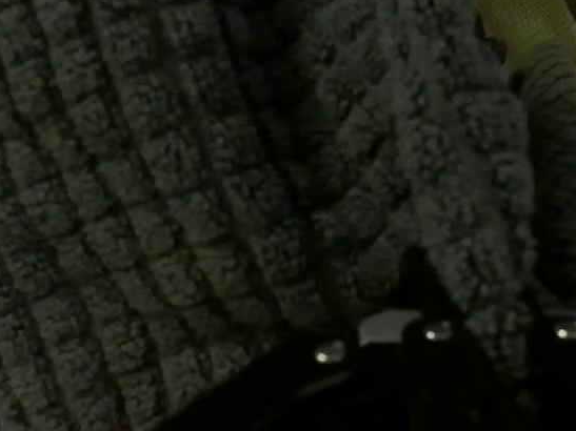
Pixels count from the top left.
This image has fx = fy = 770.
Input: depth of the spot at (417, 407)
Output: 10.0 cm
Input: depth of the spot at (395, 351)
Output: 12.4 cm
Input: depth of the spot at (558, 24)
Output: 67.9 cm
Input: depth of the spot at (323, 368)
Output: 11.6 cm
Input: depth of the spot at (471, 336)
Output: 12.6 cm
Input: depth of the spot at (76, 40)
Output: 17.0 cm
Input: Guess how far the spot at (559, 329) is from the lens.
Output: 12.7 cm
